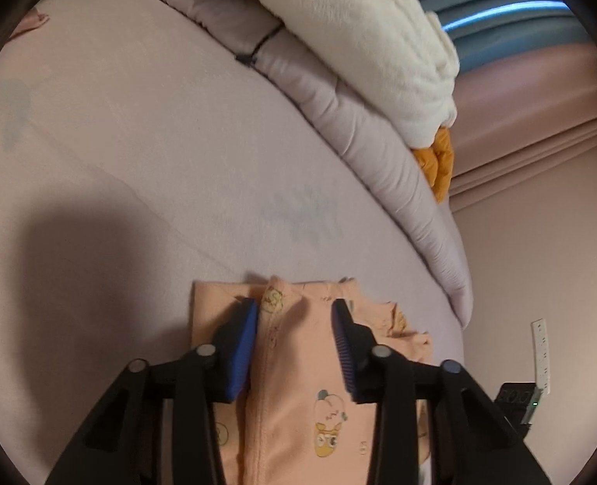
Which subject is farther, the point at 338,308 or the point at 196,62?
the point at 196,62

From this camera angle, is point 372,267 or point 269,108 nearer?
point 269,108

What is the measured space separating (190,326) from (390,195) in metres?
0.317

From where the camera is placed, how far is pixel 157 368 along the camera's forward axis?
0.211 feet

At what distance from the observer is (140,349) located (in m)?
0.077

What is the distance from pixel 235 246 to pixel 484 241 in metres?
1.531

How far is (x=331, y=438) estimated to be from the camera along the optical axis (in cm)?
12.0

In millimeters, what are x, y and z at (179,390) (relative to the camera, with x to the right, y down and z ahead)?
(-35, 43, 54)

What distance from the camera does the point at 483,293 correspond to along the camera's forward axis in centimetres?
102.4

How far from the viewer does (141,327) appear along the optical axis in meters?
0.082

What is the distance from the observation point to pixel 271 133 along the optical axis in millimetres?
203

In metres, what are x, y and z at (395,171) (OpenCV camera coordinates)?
(0.138, -0.102, 0.313)

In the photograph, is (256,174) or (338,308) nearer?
(338,308)

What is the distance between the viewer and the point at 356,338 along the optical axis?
8.4 cm

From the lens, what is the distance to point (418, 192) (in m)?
0.345

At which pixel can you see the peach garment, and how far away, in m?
[294,400], 0.107 m

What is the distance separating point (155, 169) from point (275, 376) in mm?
126

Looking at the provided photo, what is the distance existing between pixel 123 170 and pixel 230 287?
85mm

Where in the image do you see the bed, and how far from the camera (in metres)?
(150,155), 0.109 metres
